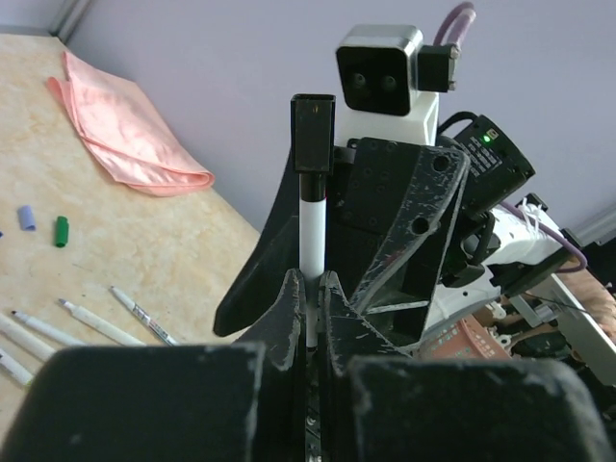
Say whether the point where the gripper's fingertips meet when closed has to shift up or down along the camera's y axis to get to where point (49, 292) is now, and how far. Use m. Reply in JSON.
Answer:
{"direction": "down", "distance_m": 0.046}

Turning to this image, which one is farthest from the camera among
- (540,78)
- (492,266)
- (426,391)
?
(540,78)

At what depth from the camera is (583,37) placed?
0.642 metres

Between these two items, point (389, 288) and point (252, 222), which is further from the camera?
point (252, 222)

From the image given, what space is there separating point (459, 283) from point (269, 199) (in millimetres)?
584

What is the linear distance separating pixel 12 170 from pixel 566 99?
0.885 metres

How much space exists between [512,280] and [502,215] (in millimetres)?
159

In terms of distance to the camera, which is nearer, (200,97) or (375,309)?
(375,309)

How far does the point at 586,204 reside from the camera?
761 mm

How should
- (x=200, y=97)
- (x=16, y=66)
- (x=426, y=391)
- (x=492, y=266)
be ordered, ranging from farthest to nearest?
(x=200, y=97)
(x=16, y=66)
(x=492, y=266)
(x=426, y=391)

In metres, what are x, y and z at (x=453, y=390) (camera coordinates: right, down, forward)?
(0.012, 0.014, 0.032)

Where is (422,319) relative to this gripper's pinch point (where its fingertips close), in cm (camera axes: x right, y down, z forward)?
(5.5, 2.6, 4.4)

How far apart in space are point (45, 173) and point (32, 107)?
13.4cm

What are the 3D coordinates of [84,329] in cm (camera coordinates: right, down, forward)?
(-24.9, 10.7, 40.6)

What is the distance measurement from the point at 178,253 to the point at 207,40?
0.436m

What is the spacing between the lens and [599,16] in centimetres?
62.7

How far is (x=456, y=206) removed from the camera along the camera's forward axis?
188mm

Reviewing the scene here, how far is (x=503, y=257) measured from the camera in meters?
0.399

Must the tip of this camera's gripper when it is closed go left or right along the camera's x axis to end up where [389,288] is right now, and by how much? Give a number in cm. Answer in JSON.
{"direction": "right", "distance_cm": 3.6}

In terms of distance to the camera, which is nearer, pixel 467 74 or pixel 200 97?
pixel 467 74

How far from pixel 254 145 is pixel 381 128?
63.4cm

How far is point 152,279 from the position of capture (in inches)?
20.49

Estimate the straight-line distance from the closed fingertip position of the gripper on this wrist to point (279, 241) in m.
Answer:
0.041

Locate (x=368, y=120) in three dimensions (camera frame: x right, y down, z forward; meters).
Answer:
(0.032, -0.064, 0.216)

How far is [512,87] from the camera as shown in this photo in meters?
0.689

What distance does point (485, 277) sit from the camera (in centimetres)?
52.0

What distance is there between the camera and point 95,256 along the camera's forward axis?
1.554 ft
